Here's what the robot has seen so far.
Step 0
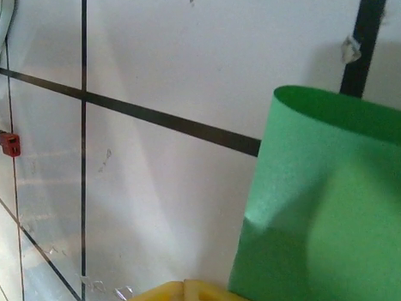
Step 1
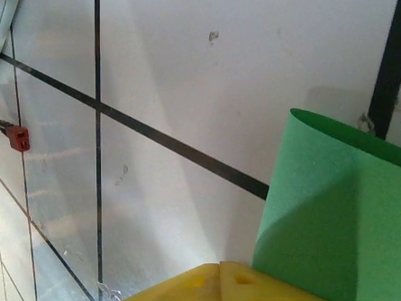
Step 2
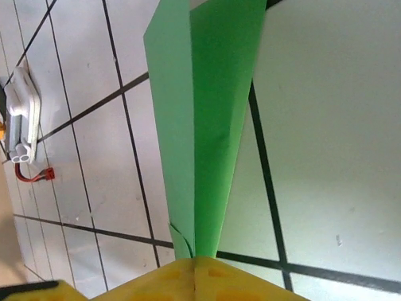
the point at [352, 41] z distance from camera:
3.8 inches
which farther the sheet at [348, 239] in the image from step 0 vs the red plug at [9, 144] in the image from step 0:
the red plug
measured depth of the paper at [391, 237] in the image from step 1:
2.3 inches
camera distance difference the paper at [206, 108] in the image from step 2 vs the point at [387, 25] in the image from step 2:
1.9 inches
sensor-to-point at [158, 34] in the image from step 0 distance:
3.7 inches
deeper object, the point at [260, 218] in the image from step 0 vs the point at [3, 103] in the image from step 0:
the point at [3, 103] in the image from step 0
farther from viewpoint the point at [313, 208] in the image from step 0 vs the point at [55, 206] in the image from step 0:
the point at [55, 206] in the image from step 0
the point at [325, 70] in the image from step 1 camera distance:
2.5 inches
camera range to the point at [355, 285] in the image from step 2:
4.2 inches
